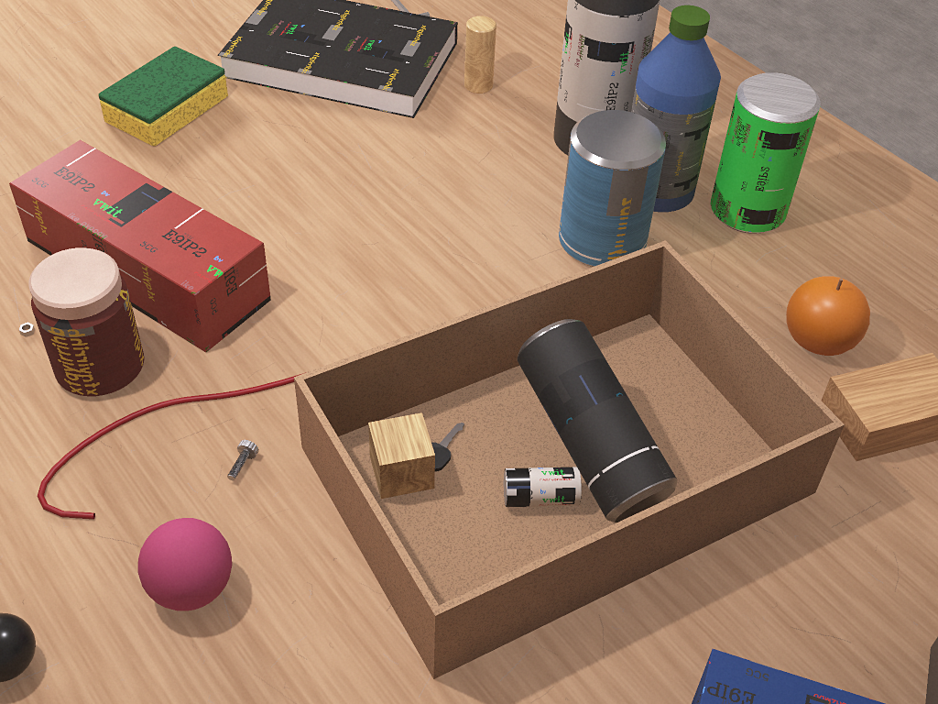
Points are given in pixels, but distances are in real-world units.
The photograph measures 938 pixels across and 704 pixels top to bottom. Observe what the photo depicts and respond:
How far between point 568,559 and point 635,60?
47.8 cm

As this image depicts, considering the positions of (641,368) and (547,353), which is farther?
(641,368)

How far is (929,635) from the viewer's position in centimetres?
73.7

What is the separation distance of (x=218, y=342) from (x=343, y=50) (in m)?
0.372

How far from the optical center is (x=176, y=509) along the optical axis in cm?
78.3

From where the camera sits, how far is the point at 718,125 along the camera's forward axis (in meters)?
1.100

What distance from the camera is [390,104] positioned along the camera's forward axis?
3.573ft

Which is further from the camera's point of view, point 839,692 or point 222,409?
point 222,409

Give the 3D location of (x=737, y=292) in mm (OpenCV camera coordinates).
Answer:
(218, -48, 945)

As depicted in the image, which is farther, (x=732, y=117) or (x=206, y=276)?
(x=732, y=117)

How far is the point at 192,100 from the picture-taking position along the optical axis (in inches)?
41.77

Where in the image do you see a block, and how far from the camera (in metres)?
(401, 456), 0.765 metres

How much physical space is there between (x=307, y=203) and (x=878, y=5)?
1.934 metres

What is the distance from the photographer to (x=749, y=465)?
730 millimetres

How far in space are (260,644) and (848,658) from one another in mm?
365

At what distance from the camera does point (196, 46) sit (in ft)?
3.804

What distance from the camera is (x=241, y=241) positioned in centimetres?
87.4

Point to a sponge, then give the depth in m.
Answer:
[163,95], 1.048 m

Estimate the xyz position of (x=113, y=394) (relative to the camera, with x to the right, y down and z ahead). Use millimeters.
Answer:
(-260, 31, 849)
